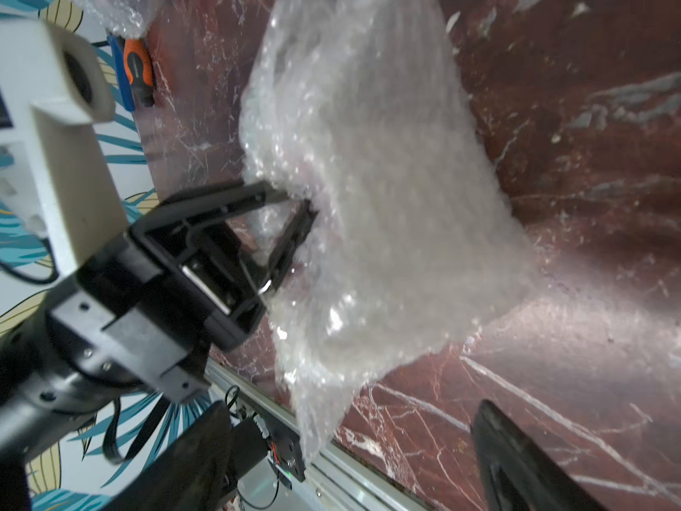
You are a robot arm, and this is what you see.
does the bubble wrap near column 125, row 18 fall within 31 inches of gripper tips

Yep.

